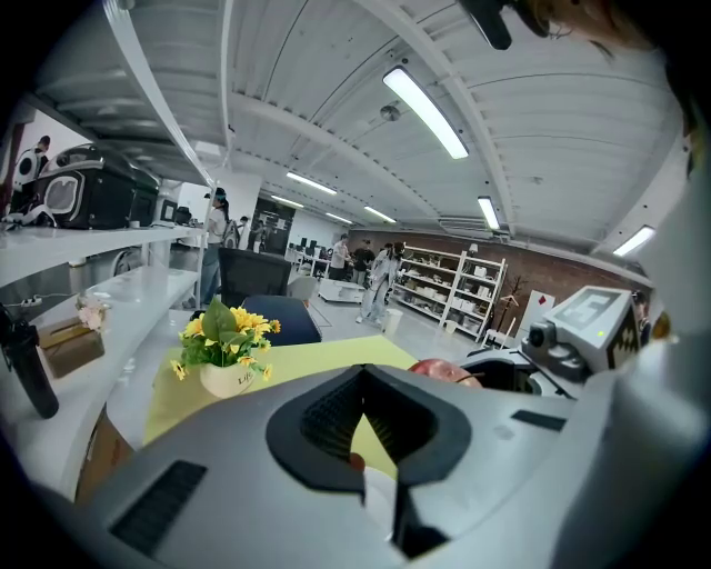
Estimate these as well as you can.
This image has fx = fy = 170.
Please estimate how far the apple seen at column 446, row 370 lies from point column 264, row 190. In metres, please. Roughly 6.12 m.
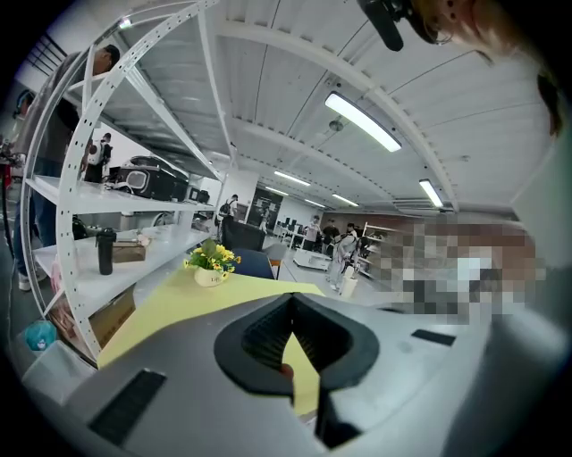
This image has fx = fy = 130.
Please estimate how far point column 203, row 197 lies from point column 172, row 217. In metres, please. Roughly 3.64 m.
